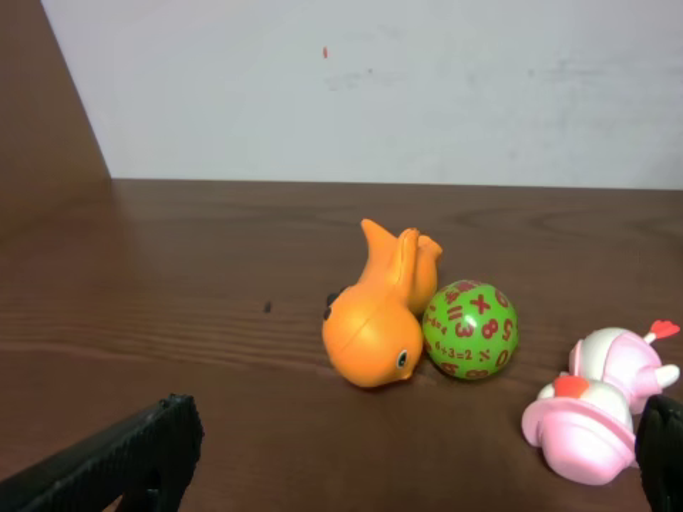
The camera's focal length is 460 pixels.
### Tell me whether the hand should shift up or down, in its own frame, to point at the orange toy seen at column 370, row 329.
down

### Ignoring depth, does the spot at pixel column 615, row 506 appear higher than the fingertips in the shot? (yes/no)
No

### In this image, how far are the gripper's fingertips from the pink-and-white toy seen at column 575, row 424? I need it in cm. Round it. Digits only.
18

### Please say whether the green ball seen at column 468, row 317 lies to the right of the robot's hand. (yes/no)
Yes

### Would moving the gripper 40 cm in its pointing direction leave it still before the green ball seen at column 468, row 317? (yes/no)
No

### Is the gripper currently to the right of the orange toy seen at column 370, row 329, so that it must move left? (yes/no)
Yes

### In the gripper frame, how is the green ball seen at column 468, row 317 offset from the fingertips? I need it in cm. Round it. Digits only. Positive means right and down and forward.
4, 9, 18

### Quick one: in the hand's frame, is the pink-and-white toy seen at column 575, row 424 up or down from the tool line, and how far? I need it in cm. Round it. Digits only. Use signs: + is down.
12

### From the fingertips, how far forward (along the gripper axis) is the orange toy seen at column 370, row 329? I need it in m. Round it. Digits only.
0.17

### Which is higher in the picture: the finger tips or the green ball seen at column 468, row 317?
The green ball seen at column 468, row 317

